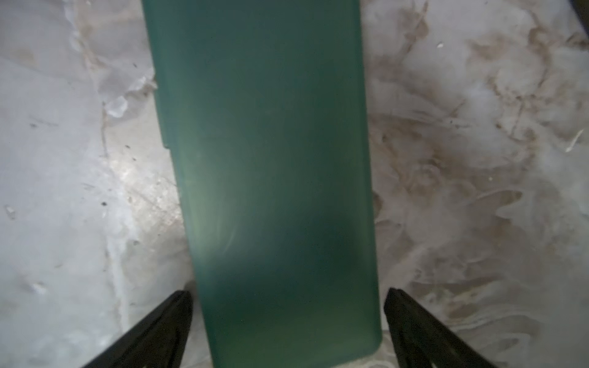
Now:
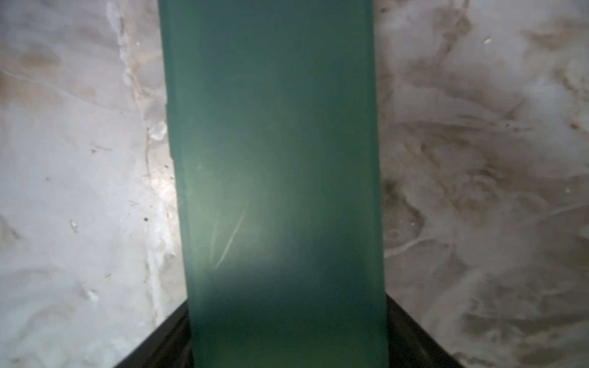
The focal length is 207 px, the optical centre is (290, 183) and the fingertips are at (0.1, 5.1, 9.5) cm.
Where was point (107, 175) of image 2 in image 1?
[53, 155]
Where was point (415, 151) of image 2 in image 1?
[377, 141]
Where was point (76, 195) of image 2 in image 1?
[15, 177]
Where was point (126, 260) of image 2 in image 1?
[81, 248]
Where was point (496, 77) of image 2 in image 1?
[445, 79]
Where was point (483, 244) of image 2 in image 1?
[427, 223]
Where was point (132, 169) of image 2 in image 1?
[86, 148]
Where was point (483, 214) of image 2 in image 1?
[429, 198]
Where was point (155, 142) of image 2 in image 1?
[113, 119]
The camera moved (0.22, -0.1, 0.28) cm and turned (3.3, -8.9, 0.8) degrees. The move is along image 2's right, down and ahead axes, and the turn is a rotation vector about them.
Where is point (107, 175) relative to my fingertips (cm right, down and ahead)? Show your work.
Same point in image 1: (53, 155)
Lens distortion: small
Corrected for the turn = (53, 155) rotated by (-3.3, 8.9, -0.8) degrees = (117, 173)
Disparity in x = 117 - 107 = 10 px
Pixels from centre = 117 - 290 = -173 px
Depth = (focal length · move right - pixels from centre · move ahead) / disparity = (207 · 0.22 - (-173) · 0.28) / 10 = (45.54 - (-48.44)) / 10 = 93.98 / 10 = 9.4 cm
Right of the camera = (x - centre x) · depth / focal length = (107 - 290) · 9.4 / 207 = -8.3 cm
Down from the camera = (y - centre y) · depth / focal length = (175 - 183) · 9.4 / 207 = -0.4 cm
Offset = (right, down, depth) - fingertips = (-8.3, -0.4, 9.4) - (0.1, 5.1, 9.5) = (-8.4, -5.5, -0.1) cm
Between the fingers? no
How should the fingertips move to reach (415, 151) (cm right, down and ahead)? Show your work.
Same point in image 1: (377, 141)
Lens distortion: small
Corrected for the turn = (377, 141) rotated by (-3.3, 8.9, -0.8) degrees = (416, 149)
Disparity in y = 149 - 151 = -2 px, too small to triangulate
Depth by eye ≈ 9.5 cm
Right of the camera = (x - centre x) · depth / focal length = (415 - 290) · 9.5 / 207 = 5.7 cm
Down from the camera = (y - centre y) · depth / focal length = (151 - 183) · 9.5 / 207 = -1.5 cm
Offset = (right, down, depth) - fingertips = (5.7, -1.5, 9.5) - (0.1, 5.1, 9.5) = (5.6, -6.6, 0.0) cm
Between the fingers? no
